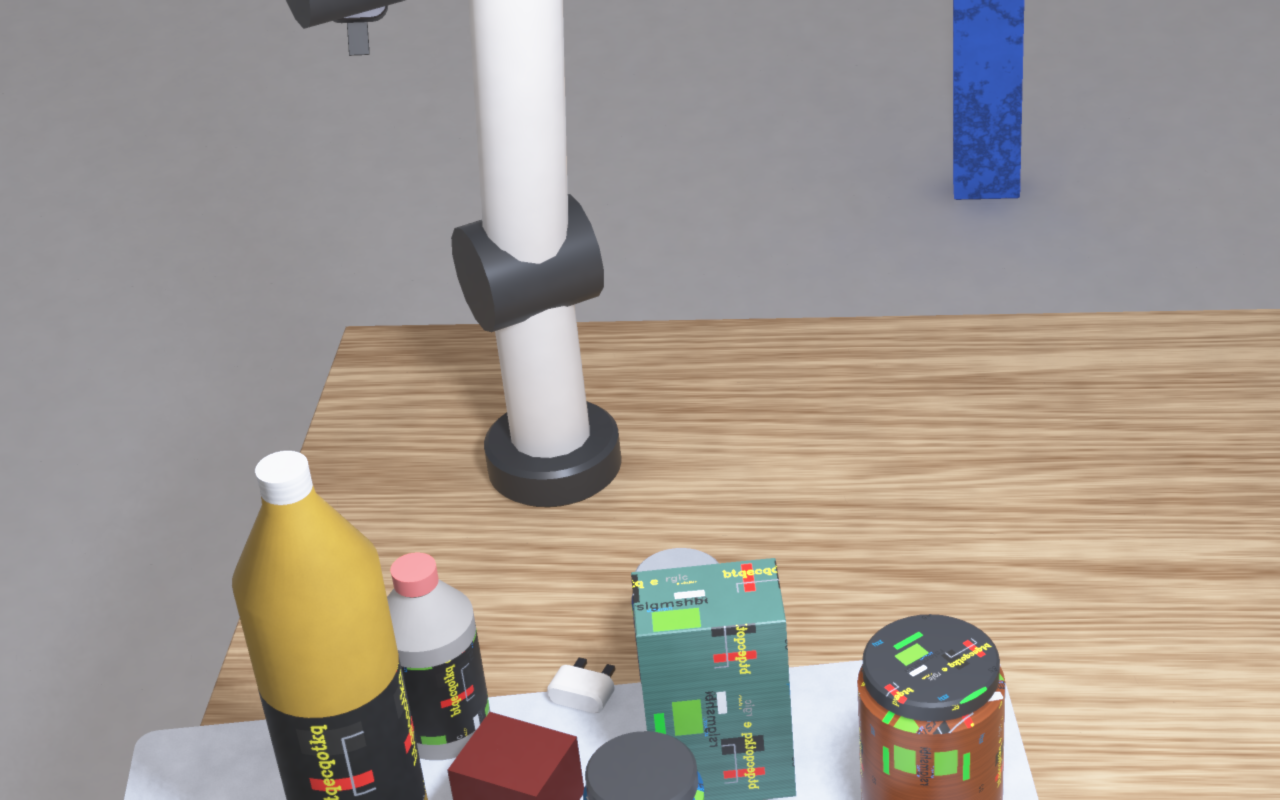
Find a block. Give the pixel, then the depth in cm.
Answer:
(517, 763), 137.5 cm

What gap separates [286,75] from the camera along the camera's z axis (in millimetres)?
4225

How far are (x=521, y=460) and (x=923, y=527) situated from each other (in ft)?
1.04

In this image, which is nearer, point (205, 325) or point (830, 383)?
point (830, 383)

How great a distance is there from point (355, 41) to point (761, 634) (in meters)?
0.63

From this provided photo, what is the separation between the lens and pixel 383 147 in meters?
3.95

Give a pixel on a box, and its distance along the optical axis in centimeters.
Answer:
(719, 673), 133.3 centimeters

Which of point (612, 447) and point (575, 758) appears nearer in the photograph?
point (575, 758)

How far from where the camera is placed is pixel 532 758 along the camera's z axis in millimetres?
1378

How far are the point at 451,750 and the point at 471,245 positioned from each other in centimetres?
36.9

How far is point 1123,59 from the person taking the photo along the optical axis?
3.98 m

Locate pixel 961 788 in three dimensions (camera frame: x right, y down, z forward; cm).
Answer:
(19.3, 23.4, 128.0)

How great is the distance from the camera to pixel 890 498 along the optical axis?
5.409ft

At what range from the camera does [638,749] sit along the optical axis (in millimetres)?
1268

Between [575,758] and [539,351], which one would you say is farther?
[539,351]

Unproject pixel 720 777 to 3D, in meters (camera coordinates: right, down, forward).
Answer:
(0.052, 0.246, 1.386)

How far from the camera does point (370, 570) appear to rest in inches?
49.41

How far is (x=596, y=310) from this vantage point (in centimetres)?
343.7

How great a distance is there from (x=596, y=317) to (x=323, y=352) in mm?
440
